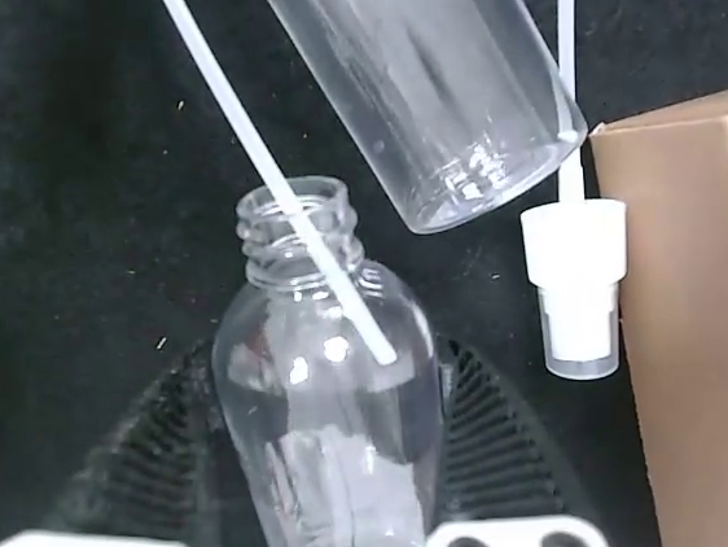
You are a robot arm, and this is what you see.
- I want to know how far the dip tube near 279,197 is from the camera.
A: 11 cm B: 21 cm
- A
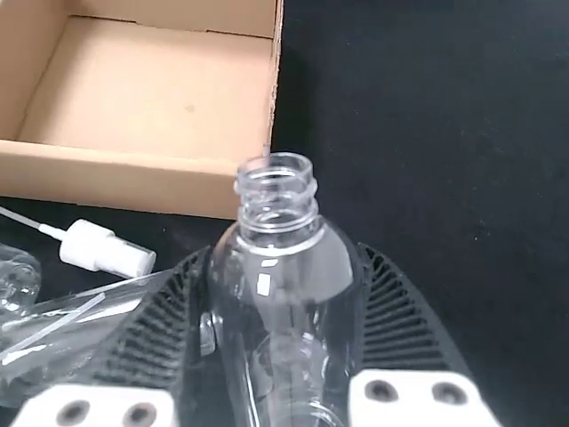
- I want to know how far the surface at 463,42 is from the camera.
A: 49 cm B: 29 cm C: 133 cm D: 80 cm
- B
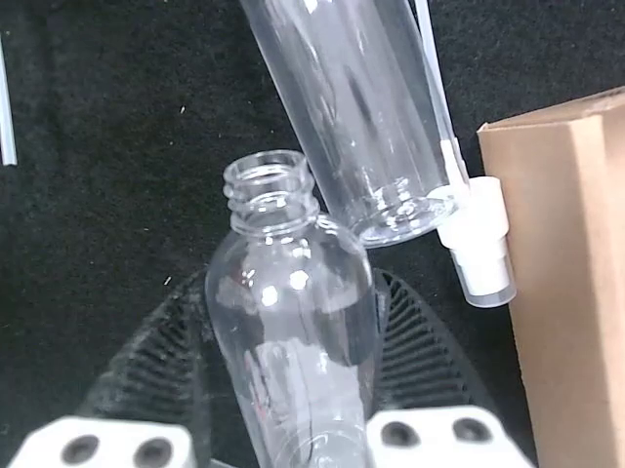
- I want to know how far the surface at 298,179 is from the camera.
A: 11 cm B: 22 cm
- A
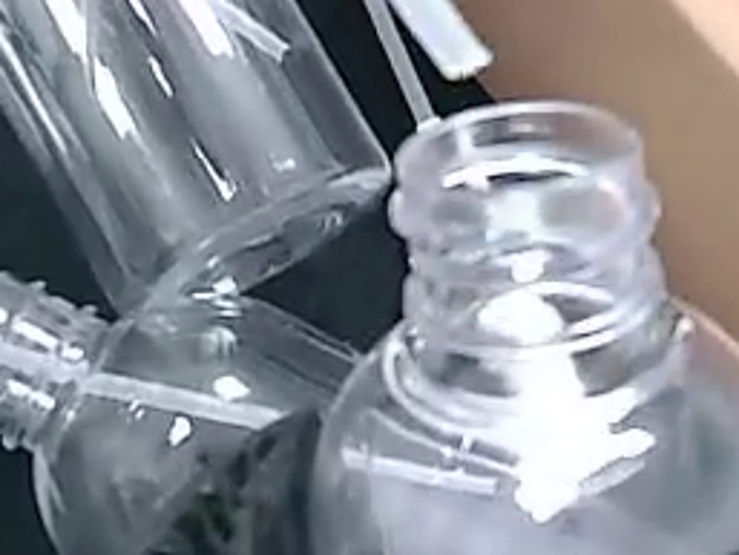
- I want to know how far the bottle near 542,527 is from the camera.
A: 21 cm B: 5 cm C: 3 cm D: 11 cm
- D
